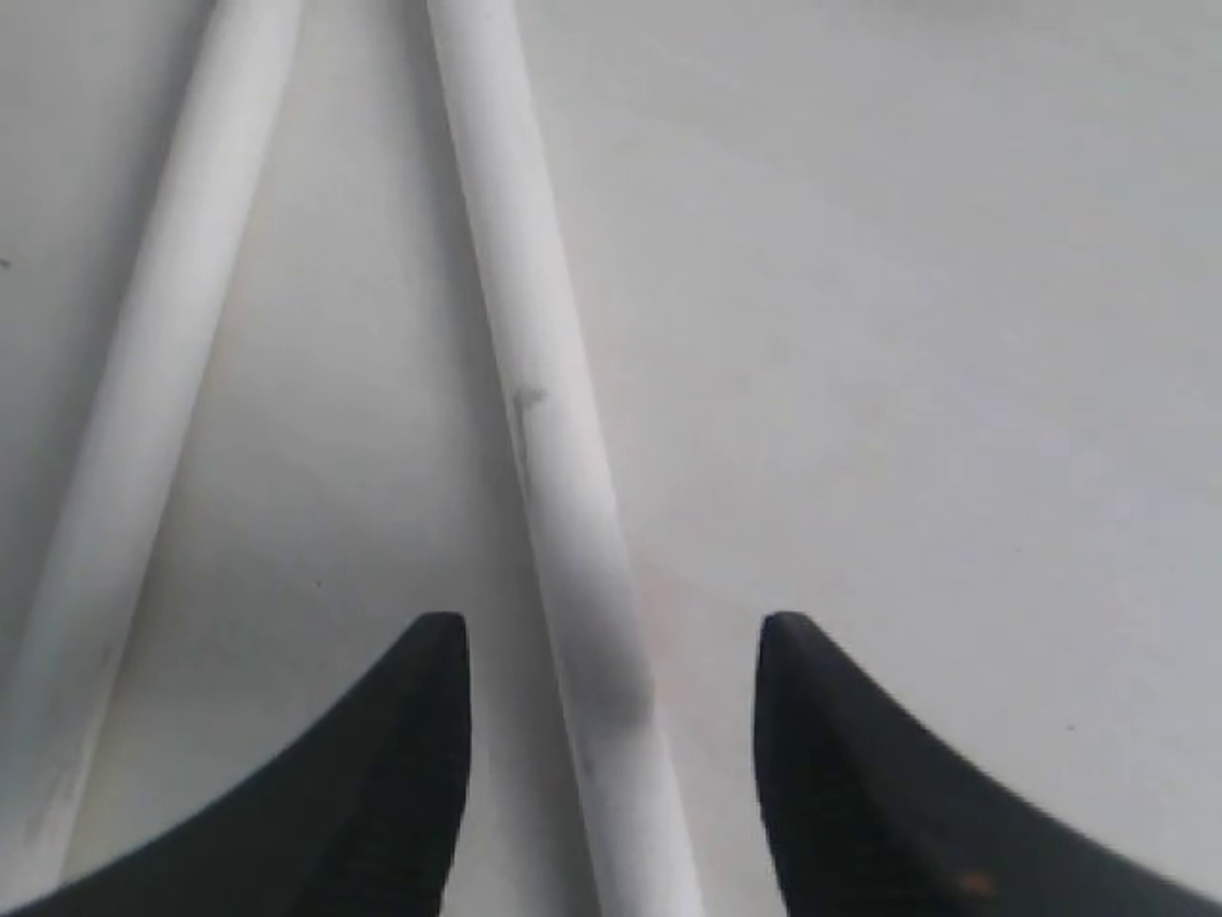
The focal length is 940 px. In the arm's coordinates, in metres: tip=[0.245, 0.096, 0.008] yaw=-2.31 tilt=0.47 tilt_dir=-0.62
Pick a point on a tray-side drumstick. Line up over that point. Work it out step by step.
Tray-side drumstick: at (556, 478)
Where the gripper would land: (624, 658)
Gap right in the picture ~ -0.011 m
Gap up in the picture ~ 0.027 m
Picture right, in the arm's axes = (cos(yaw), sin(yaw)) = (cos(-2.31), sin(-2.31)) = (-0.674, -0.739)
Picture up, in the arm's axes = (-sin(yaw), cos(yaw)) = (0.739, -0.674)
Move = gap right * picture right + gap up * picture up = -0.011 * (-0.674, -0.739) + 0.027 * (0.739, -0.674) = (0.027, -0.010) m
Goal = tip + move = (0.245, 0.096) + (0.027, -0.010) = (0.272, 0.086) m
Distance to move = sqrt(0.027**2 + (-0.010)**2) = 0.029 m
Already lined up (within 0.02 m)? 0.029 >= 0.02, so no
